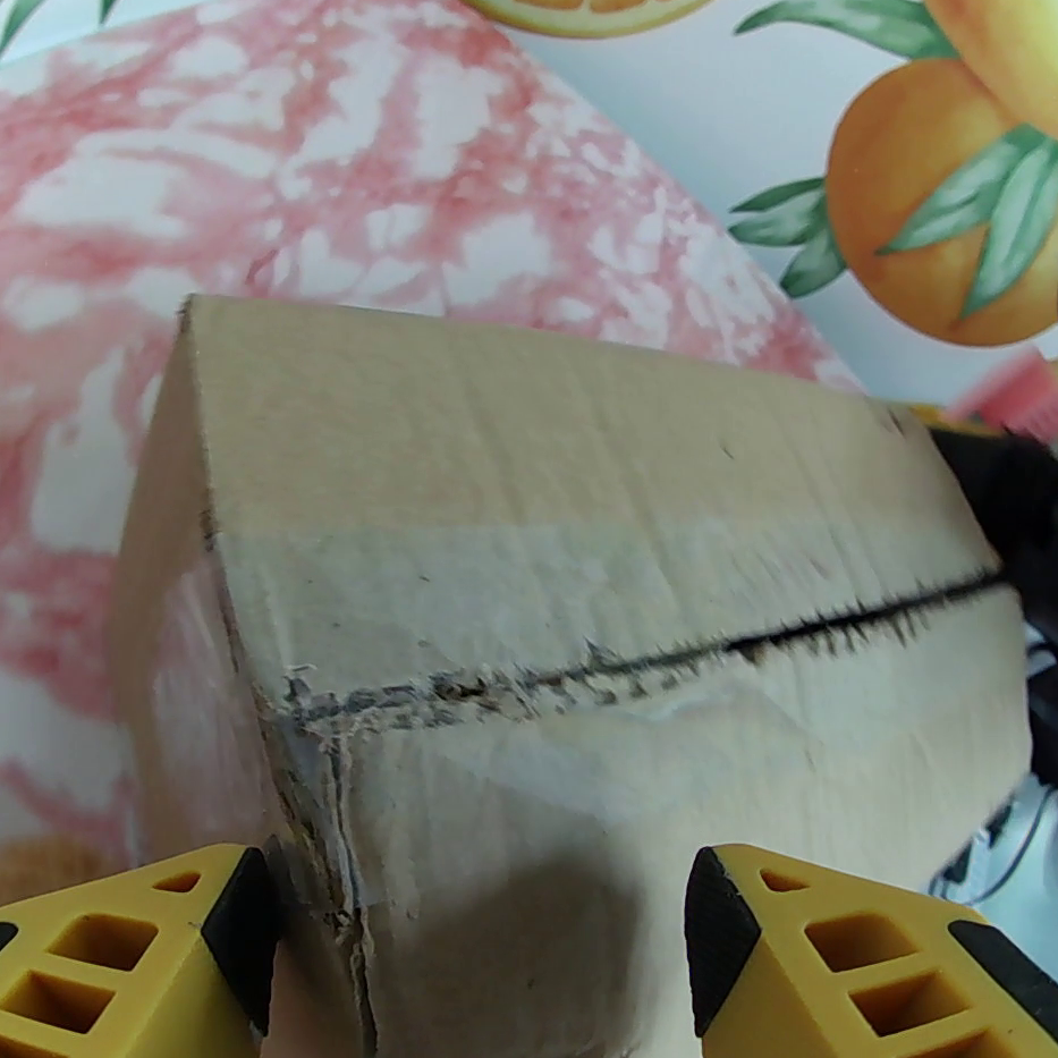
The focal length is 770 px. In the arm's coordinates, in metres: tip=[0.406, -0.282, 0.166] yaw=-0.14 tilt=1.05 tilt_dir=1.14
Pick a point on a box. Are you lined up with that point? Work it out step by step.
Box: at (466, 627)
Where the gripper would land if it went straight down: (439, 860)
Gap right in the picture ≈ 0.002 m
Gap up in the picture ≈ 0.033 m
Picture right, in the arm's axes = (cos(yaw), sin(yaw)) = (cos(-0.14), sin(-0.14)) = (0.990, -0.140)
Picture up, in the arm's axes = (-sin(yaw), cos(yaw)) = (0.140, 0.990)
Move = gap right × picture right + gap up × picture up = 0.002 × (0.990, -0.140) + 0.033 × (0.140, 0.990) = (0.007, 0.032) m
New position = tip + move = (0.406, -0.282) + (0.007, 0.032) = (0.413, -0.250) m
Distance to move = √(0.007² + 0.032²) = 0.033 m
Lined up (within 0.02 m)? 0.033 ≥ 0.02, so no
